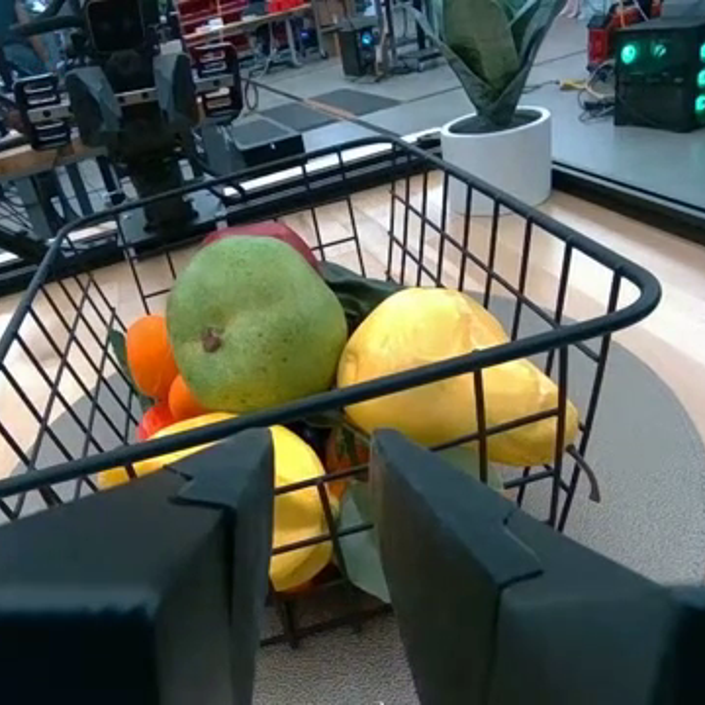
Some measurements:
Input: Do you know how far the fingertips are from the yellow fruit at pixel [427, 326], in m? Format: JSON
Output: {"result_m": 0.150}
